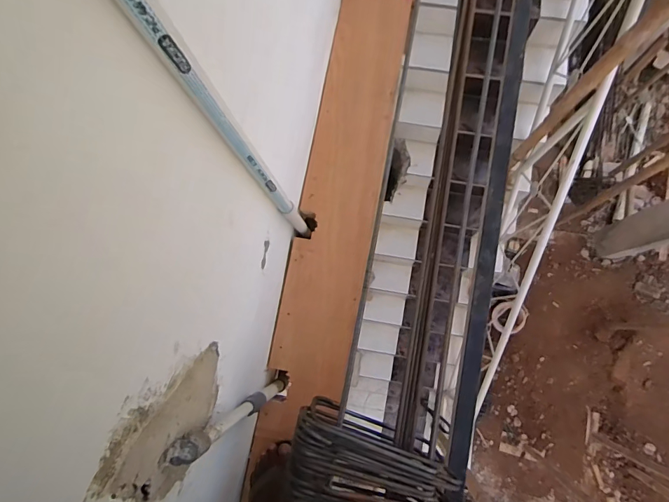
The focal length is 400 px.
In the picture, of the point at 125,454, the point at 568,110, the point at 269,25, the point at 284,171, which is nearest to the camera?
the point at 125,454

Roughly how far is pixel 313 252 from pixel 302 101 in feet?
1.129

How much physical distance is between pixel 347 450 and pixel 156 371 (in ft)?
1.156

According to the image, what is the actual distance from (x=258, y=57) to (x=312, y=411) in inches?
23.09

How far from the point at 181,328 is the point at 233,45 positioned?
1.215 feet

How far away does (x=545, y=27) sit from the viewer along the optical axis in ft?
7.455

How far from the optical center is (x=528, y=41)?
238.1 centimetres

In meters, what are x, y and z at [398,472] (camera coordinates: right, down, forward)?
(0.107, 0.368, 0.654)

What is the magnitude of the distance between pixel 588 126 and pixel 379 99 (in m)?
1.269

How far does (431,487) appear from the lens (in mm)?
652

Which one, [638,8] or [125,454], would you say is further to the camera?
[638,8]

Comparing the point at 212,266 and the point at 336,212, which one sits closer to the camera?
the point at 212,266

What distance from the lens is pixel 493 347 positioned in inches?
105.92

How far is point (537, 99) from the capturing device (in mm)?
2373

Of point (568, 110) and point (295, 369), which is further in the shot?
point (568, 110)

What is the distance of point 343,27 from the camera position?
40.97 inches

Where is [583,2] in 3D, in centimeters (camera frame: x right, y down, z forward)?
(136.3, -136.1, 207.7)

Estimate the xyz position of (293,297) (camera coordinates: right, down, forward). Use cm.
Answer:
(-9.4, 10.9, 94.1)

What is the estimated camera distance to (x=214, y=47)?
0.487 meters

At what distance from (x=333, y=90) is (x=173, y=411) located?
32.01 inches

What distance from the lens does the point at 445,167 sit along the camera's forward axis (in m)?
0.845

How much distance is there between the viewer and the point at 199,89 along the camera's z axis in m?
0.403

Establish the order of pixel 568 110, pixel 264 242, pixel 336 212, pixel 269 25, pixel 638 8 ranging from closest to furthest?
pixel 269 25, pixel 264 242, pixel 336 212, pixel 638 8, pixel 568 110
